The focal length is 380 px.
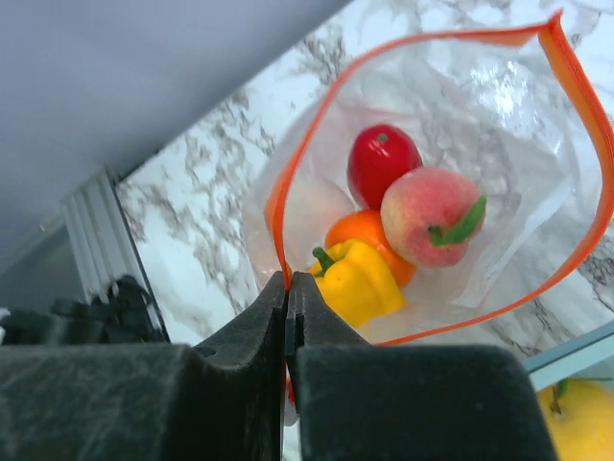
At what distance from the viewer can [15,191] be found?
1.727 ft

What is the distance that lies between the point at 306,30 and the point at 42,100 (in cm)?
35.9

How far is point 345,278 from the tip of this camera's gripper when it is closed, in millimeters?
106

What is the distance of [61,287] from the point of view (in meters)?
0.535

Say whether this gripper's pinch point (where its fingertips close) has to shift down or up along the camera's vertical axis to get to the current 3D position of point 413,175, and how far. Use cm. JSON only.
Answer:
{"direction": "up", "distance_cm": 5.7}

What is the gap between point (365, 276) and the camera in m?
0.254

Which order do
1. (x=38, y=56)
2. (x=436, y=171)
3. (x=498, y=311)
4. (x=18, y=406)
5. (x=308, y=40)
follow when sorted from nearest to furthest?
1. (x=18, y=406)
2. (x=436, y=171)
3. (x=498, y=311)
4. (x=38, y=56)
5. (x=308, y=40)

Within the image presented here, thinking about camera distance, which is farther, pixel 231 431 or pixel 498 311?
pixel 498 311

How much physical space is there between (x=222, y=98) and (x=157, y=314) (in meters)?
0.326

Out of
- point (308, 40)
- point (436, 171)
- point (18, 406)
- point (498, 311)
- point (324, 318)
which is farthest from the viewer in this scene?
point (308, 40)

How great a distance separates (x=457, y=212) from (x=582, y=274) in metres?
0.161

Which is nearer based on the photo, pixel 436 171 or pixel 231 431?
pixel 231 431

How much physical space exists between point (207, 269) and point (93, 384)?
42.7cm

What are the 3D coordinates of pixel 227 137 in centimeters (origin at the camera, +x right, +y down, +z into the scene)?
(-10.8, -12.6, 50.4)

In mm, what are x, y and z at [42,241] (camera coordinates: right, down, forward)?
(-410, 14, 576)

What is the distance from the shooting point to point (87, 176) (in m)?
0.565

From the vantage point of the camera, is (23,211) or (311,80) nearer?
(311,80)

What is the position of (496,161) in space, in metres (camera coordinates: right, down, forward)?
(0.186, -0.070, 0.371)

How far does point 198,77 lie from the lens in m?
0.525

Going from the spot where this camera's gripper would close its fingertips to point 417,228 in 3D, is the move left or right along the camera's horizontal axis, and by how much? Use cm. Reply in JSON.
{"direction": "right", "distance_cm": 7.8}

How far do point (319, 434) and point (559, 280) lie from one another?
0.355 metres

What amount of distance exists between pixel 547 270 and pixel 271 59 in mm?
456

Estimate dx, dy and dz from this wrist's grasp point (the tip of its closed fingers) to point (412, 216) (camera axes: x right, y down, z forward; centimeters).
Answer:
(7.5, -2.9, 9.9)

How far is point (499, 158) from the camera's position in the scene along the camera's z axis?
0.371 meters

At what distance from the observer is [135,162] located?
583 mm

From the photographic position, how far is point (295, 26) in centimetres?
53.5

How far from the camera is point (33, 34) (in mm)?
395
